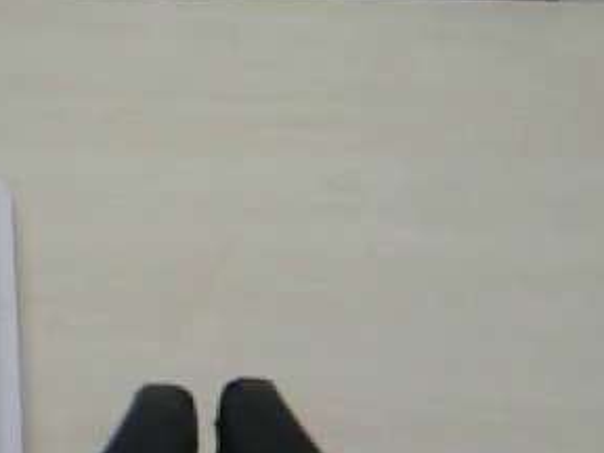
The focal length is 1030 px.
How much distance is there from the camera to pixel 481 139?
566mm

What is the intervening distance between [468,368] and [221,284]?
10.7 centimetres

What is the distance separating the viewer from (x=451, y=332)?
0.435 metres

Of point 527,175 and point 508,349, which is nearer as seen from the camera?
point 508,349

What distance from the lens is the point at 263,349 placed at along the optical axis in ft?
1.357

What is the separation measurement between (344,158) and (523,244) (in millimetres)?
102

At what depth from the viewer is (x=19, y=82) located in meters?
0.571

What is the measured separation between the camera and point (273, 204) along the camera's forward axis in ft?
1.631

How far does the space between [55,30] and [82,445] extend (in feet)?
1.130

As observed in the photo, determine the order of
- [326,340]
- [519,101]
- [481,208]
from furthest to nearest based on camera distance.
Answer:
1. [519,101]
2. [481,208]
3. [326,340]

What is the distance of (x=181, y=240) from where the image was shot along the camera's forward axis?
18.36 inches

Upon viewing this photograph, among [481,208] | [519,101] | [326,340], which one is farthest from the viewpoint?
[519,101]

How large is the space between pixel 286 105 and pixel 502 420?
9.57 inches

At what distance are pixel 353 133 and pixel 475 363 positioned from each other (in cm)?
17.8

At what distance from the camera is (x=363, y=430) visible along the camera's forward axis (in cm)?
38.5

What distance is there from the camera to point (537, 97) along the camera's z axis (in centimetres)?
61.2

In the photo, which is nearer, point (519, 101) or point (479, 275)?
point (479, 275)

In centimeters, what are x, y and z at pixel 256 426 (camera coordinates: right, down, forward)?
(-0.4, 2.0, 10.2)

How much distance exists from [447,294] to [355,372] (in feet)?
0.220

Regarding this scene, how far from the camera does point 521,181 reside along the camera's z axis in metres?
0.536

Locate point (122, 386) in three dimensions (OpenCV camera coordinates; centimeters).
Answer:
(-6.8, 6.1, 38.7)

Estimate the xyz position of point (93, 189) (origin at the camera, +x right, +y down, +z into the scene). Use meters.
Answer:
(-0.101, -0.018, 0.491)

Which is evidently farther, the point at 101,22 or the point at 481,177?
the point at 101,22
